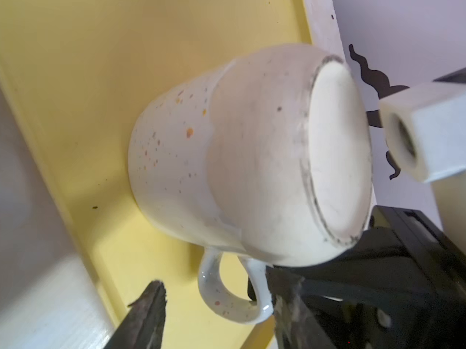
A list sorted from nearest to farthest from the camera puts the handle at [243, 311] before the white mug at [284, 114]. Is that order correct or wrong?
wrong
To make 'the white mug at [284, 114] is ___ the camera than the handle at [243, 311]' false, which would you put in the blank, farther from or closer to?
farther from
